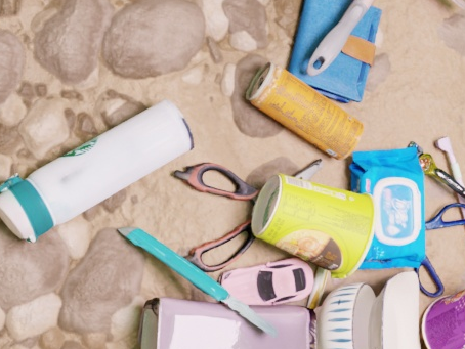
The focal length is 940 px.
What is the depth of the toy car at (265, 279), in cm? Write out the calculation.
Edges: (217, 279), (314, 280)
Physical size across the line of sight ≈ 11.8 cm
Size in the image = √((314 - 217)² + (280 - 279)²) = 97 px
Distance = focal length × physical size / size in the image = 940 × 11.8 / 97 = 114.4 cm
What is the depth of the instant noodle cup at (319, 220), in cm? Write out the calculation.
Edges: (251, 209), (372, 240)
Physical size across the line of sight ≈ 14.9 cm
Size in the image = √((372 - 251)² + (240 - 209)²) = 125 px
Distance = focal length × physical size / size in the image = 940 × 14.9 / 125 = 112.0 cm
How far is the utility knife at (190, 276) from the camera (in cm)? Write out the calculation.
Edges: (122, 227), (274, 330)
Physical size across the line of sight ≈ 20.7 cm
Size in the image = √((274 - 122)² + (330 - 227)²) = 184 px
Distance = focal length × physical size / size in the image = 940 × 20.7 / 184 = 105.8 cm
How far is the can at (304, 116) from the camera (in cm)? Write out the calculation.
Edges: (252, 79), (356, 147)
Physical size across the line of sight ≈ 15.4 cm
Size in the image = √((356 - 252)² + (147 - 79)²) = 124 px
Distance = focal length × physical size / size in the image = 940 × 15.4 / 124 = 116.7 cm
